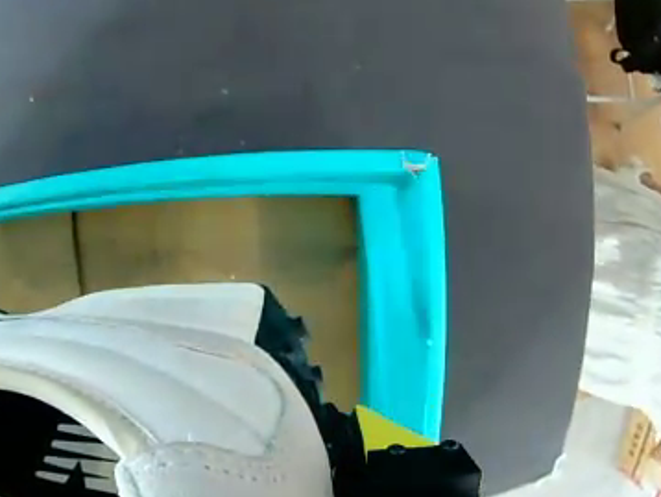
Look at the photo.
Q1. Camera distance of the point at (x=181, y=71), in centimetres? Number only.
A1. 25.2

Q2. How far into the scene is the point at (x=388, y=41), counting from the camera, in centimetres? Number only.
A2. 27.0

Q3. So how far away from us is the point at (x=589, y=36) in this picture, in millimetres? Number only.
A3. 1076

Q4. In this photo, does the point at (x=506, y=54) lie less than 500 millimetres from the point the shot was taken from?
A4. yes

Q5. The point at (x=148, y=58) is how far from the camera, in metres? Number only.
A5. 0.247

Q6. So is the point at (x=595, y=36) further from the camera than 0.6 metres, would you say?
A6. yes

